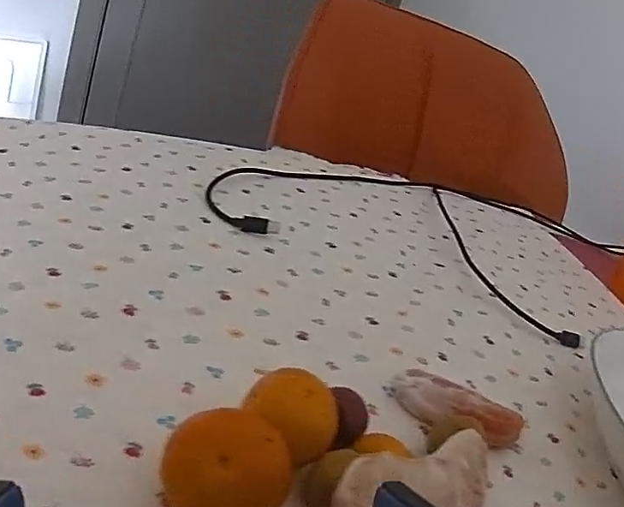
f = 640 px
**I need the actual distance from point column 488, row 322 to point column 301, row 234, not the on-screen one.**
14.1 cm.

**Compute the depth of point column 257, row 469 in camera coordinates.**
19.3 cm.

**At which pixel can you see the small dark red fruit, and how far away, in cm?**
column 351, row 408, 25.5 cm

